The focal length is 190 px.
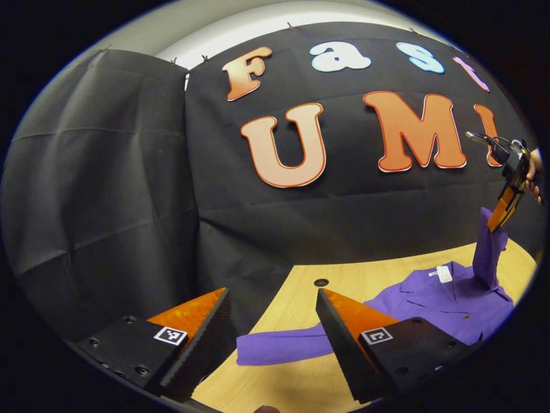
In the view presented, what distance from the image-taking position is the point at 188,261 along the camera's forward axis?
72.4cm

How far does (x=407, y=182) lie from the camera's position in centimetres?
50.8

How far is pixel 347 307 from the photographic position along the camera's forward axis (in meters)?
0.103

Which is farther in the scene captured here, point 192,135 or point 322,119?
point 192,135

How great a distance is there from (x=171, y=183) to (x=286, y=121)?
55.5 cm

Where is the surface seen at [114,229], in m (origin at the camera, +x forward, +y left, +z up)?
(0.425, 0.523, -0.082)

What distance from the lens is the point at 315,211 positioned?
68.0 centimetres

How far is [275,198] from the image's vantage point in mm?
726

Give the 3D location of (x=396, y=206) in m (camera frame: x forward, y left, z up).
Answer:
(0.553, -0.436, 0.004)

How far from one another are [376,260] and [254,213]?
571mm

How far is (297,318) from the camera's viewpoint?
0.426 metres

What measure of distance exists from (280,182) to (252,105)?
15.43 inches

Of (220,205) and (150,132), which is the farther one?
(220,205)

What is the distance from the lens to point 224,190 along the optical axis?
0.799 meters

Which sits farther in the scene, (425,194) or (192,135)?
(192,135)

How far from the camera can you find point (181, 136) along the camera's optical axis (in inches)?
30.05

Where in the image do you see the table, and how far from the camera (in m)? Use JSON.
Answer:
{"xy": [307, 287], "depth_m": 0.590}

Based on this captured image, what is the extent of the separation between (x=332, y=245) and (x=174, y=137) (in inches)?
35.27
